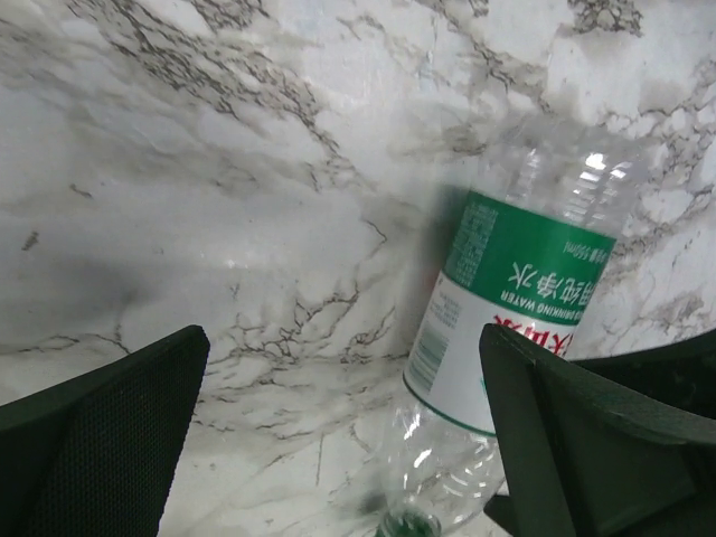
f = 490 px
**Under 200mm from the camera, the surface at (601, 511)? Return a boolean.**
true

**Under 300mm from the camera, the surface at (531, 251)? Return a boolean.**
true

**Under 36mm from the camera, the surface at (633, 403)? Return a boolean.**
false

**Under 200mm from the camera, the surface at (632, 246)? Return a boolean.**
false

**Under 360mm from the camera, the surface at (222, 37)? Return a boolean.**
true

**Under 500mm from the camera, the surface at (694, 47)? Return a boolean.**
true

